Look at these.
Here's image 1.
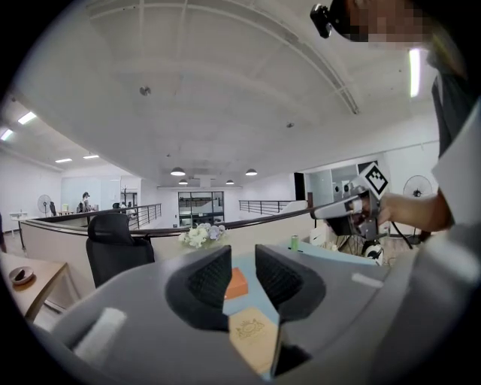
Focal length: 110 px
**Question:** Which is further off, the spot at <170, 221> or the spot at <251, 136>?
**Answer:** spot at <170, 221>

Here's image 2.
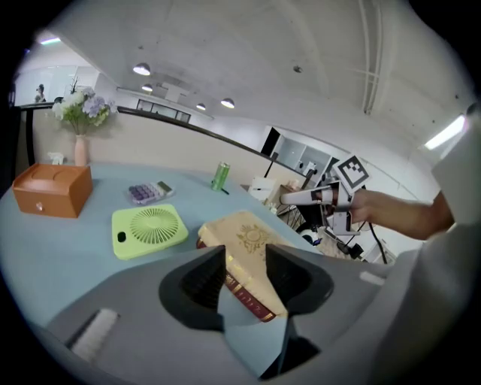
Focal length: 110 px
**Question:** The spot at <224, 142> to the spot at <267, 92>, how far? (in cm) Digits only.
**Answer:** 426

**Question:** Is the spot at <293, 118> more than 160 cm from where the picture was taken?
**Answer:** Yes

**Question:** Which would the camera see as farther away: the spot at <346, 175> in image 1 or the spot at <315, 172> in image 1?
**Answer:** spot at <315, 172> in image 1

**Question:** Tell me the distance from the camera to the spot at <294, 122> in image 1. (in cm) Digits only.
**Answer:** 313

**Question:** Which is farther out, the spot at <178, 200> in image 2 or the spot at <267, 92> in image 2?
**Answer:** spot at <267, 92> in image 2

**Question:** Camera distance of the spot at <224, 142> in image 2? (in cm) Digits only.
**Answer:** 72

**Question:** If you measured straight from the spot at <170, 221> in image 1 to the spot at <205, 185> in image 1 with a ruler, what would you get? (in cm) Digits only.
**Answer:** 314

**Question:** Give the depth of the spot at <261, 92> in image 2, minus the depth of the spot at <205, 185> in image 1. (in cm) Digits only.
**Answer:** -294

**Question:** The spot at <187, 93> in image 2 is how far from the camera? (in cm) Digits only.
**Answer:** 416

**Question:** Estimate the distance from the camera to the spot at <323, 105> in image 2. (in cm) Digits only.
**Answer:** 234

